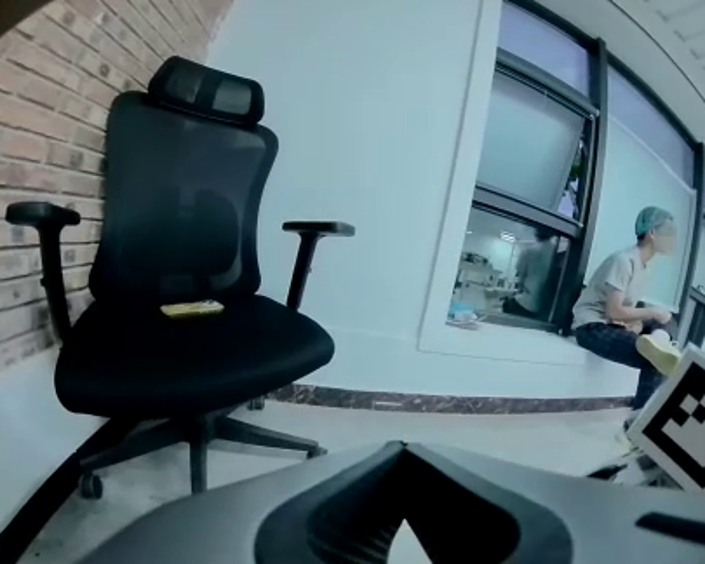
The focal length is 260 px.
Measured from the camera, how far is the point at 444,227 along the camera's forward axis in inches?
37.39

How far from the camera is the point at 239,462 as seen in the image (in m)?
0.647

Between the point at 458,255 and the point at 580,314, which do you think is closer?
the point at 458,255

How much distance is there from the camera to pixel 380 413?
1008 mm

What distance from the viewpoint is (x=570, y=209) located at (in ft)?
4.301

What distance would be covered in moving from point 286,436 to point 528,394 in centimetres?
112.5

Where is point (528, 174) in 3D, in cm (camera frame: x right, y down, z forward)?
(101.4, -67.7, 131.9)

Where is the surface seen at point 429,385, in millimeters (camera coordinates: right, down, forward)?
(318, 439, 1019)

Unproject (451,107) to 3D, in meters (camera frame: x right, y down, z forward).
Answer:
(0.357, -0.698, 0.901)

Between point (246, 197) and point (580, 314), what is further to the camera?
point (580, 314)

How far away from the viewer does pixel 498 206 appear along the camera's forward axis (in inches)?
48.35

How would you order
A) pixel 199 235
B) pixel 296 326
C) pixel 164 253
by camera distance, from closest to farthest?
pixel 296 326 → pixel 164 253 → pixel 199 235

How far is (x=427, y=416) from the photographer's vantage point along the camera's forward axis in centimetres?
101.1

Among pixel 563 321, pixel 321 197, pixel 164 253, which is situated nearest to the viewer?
pixel 164 253

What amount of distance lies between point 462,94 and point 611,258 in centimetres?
111.3

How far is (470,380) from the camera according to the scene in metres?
1.018

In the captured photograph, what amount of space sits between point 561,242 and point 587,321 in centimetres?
57.4

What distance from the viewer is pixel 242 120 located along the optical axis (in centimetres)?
78.5

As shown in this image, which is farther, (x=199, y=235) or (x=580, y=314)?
(x=580, y=314)

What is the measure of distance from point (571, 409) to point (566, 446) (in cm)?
38.3

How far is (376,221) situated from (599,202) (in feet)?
4.977

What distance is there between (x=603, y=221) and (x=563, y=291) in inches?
21.99

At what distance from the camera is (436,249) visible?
964 millimetres
